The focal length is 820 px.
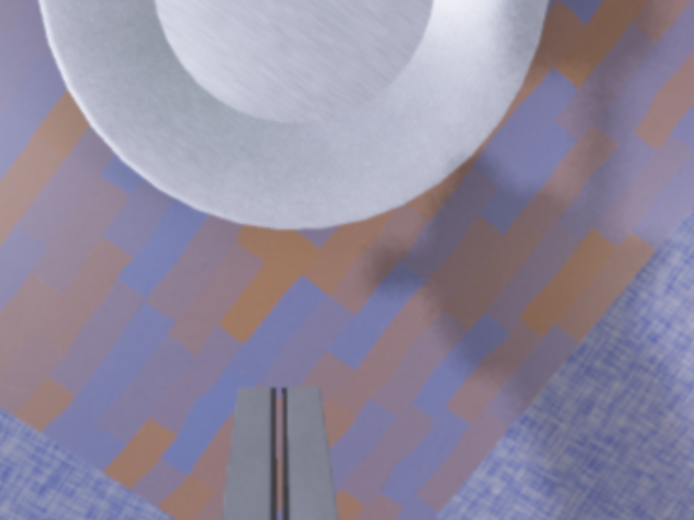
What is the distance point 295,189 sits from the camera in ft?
1.257

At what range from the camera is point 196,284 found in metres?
0.396

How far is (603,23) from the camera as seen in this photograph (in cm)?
41.2

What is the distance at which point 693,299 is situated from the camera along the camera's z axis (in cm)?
45.4

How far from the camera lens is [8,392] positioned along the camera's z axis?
38.7 centimetres

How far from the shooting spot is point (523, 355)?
1.444 feet

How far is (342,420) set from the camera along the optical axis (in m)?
0.427

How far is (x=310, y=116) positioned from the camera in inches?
15.25

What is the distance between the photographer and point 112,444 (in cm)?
40.4
